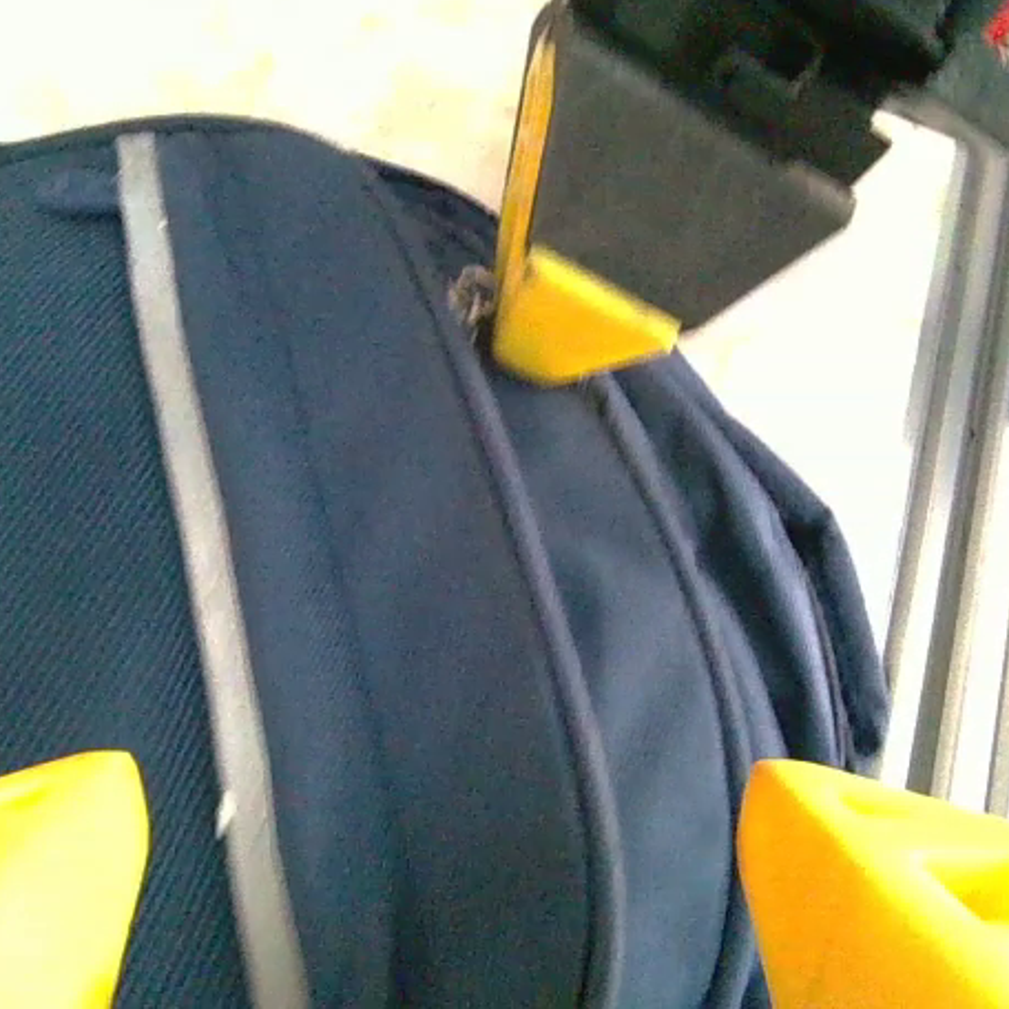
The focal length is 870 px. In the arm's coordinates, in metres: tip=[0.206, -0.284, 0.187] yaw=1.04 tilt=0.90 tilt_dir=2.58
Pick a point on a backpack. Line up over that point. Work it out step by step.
Backpack: at (131, 417)
Going straight down, the gripper lands at: (430, 837)
Error right in the picture ≈ -0.062 m
Error up in the picture ≈ 0.080 m
Picture right, in the arm's axes = (cos(yaw), sin(yaw)) = (cos(1.04), sin(1.04)) = (0.506, 0.862)
Picture up, in the arm's axes = (-sin(yaw), cos(yaw)) = (-0.862, 0.506)
Move = error right * picture right + error up * picture up = -0.062 * (0.506, 0.862) + 0.080 * (-0.862, 0.506) = (-0.100, -0.013) m
New position = tip + move = (0.206, -0.284) + (-0.100, -0.013) = (0.106, -0.297) m
Distance to move = sqrt((-0.100)^2 + (-0.013)^2) = 0.101 m
Lined up already (within 0.02 m)? 0.101 >= 0.02, so no
